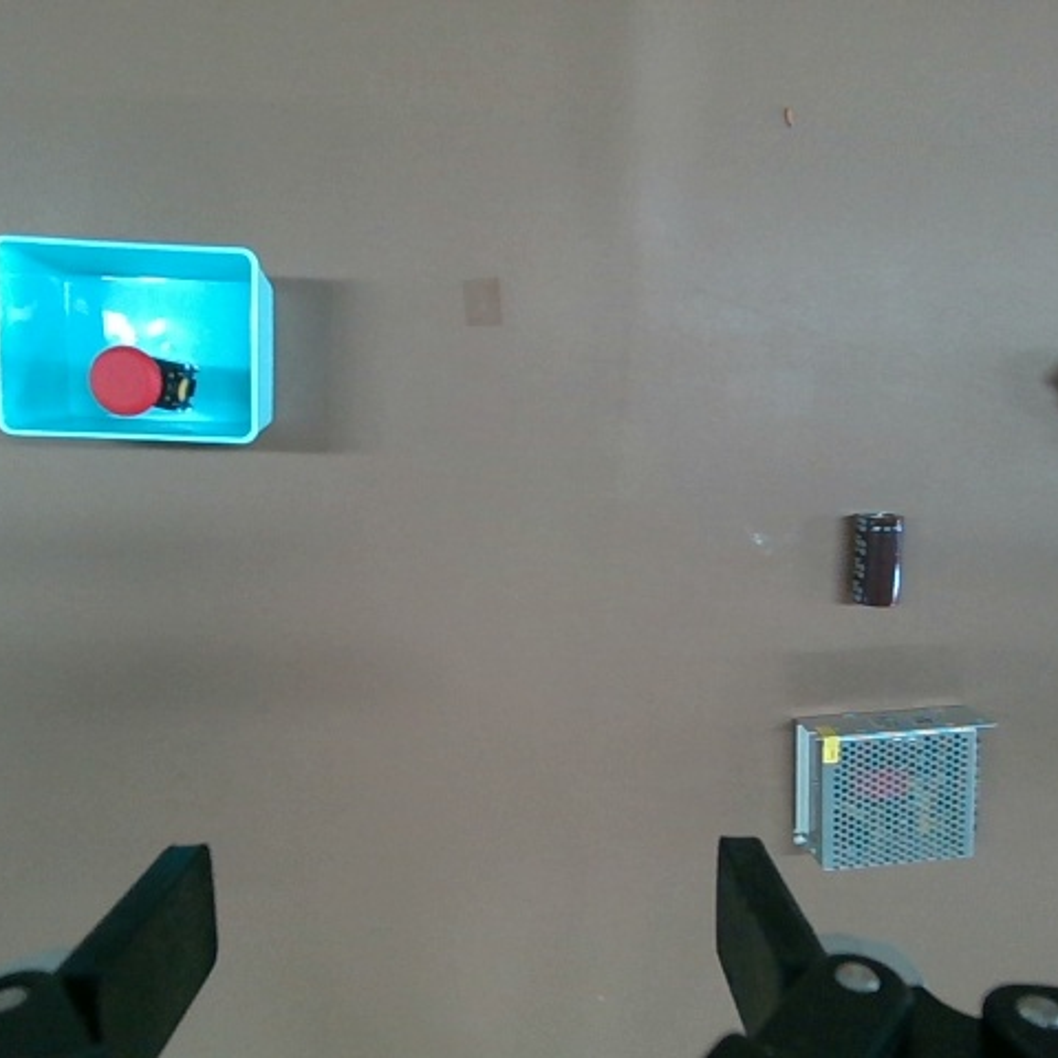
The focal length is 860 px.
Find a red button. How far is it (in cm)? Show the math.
Pixel: (128, 380)
Edges: (100, 355), (150, 405)
Size in pixels = √((150 - 100)² + (405 - 355)²) = 71 px
Actual size ≈ 3.7 cm
Distance = focal length × actual size / size in pixels = 860 × 3.7 / 71 = 44.8 cm
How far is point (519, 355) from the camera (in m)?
0.562
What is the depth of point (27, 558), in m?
0.561
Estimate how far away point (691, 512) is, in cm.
58.6
